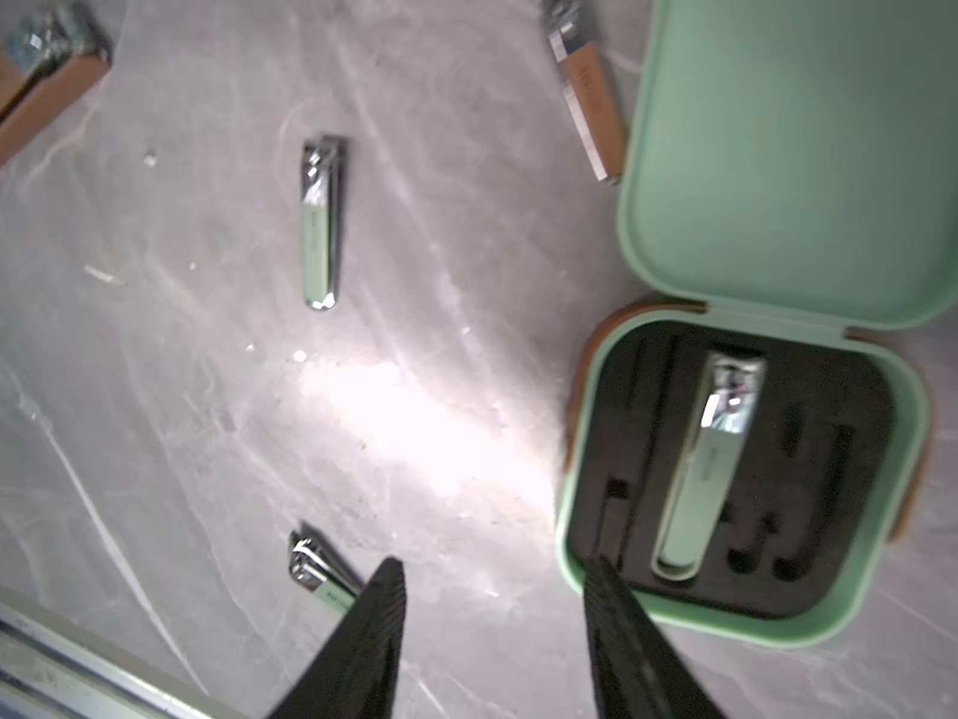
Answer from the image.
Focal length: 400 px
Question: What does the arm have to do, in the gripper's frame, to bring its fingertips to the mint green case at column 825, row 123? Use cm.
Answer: Right by 11.3 cm; up by 9.2 cm; forward by 8.6 cm.

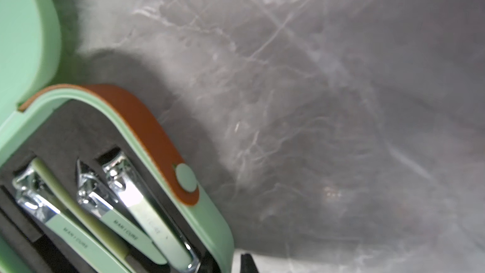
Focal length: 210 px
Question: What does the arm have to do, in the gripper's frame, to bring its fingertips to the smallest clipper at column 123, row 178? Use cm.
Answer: Left by 3.8 cm; up by 3.9 cm; forward by 0.8 cm.

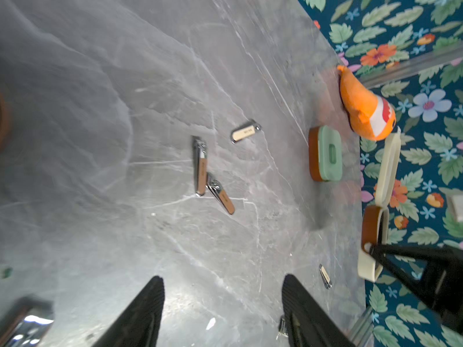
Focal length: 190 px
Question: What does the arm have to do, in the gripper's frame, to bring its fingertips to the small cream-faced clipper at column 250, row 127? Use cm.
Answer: Right by 3.3 cm; up by 2.1 cm; forward by 21.0 cm.

